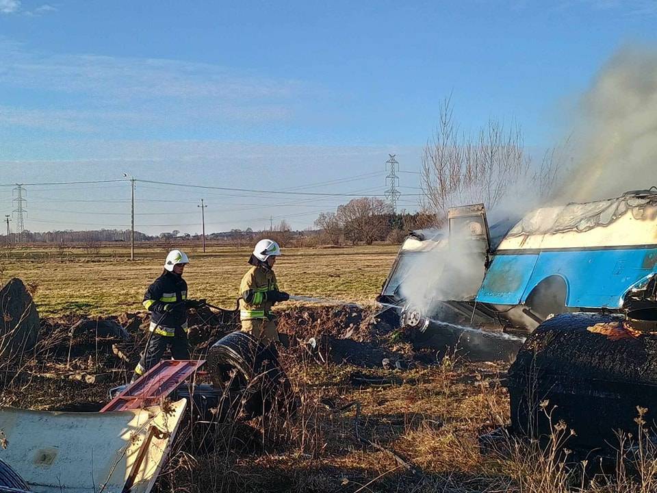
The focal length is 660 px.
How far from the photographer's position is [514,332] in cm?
891

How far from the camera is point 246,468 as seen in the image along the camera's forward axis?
14.8ft

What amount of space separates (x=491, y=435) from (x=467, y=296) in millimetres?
4842

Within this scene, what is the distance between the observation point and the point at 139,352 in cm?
916

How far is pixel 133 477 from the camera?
3.81 m

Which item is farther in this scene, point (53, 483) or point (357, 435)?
point (357, 435)

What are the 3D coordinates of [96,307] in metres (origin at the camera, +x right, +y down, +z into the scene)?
(-6.12, 1.60, 17.36)

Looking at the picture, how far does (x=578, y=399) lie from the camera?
4.26 meters

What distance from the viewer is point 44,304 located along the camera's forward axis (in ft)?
59.4

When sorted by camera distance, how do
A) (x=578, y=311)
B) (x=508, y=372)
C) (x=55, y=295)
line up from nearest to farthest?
(x=508, y=372), (x=578, y=311), (x=55, y=295)

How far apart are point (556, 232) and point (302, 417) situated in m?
4.91

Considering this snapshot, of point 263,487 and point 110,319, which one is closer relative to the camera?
point 263,487

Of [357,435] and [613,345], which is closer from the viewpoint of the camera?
[613,345]

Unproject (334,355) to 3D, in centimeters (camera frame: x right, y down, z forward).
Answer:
(8, 150, 909)

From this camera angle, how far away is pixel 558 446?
13.6 feet

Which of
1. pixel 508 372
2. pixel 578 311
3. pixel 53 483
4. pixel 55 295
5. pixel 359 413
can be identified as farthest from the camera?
pixel 55 295

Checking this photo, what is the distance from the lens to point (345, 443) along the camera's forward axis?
5164mm

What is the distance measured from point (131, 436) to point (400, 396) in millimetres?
3661

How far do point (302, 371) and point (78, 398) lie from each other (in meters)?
2.39

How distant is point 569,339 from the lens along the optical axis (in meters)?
4.47

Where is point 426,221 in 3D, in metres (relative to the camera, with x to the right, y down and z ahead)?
(3.58, -0.92, 24.14)

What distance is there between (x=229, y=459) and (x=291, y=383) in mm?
1148

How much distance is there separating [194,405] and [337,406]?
7.03 ft
